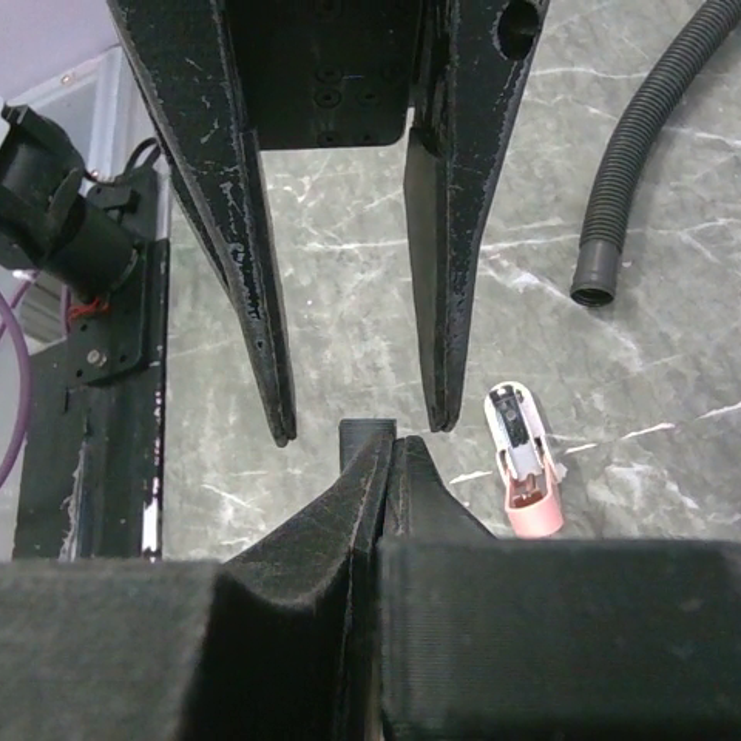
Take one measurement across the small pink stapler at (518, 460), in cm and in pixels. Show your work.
True size ≈ 2.6 cm
Endpoints: (500, 464), (550, 454)
Size in the image = sqrt((550 - 500)^2 + (464 - 454)^2) = 51 px
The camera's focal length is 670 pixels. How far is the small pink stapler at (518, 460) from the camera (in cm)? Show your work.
Depth = focal length * true size / size in the image = 670 * 2.6 / 51 = 34.2 cm
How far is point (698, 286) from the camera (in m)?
0.372
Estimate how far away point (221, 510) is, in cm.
42.0
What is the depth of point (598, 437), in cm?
35.8
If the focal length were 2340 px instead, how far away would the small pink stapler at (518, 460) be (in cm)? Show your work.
Depth = focal length * true size / size in the image = 2340 * 2.6 / 51 = 119.3 cm
